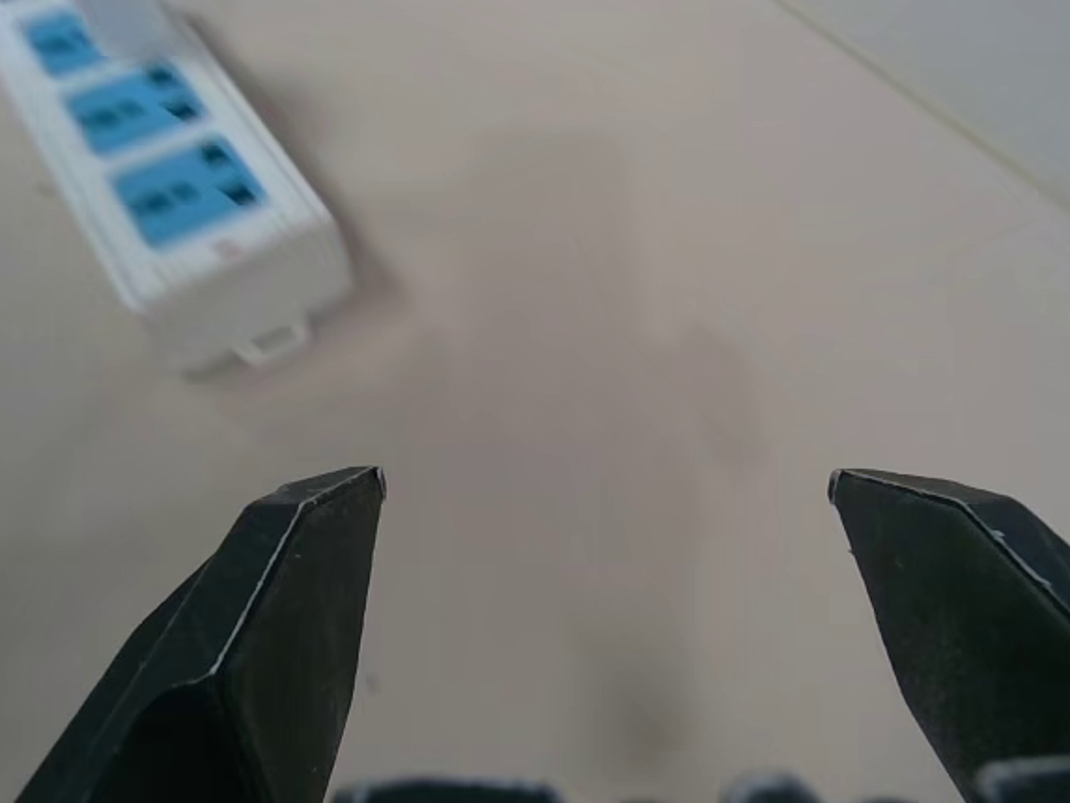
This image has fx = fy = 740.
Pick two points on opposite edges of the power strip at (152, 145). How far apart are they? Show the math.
Actual size ≈ 6.2 cm
Edges: (71, 207), (234, 85)
Size in pixels = √((234 - 71)² + (207 - 85)²) = 204 px
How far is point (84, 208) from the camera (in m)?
0.20
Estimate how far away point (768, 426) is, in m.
0.22
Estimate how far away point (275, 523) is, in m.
0.07
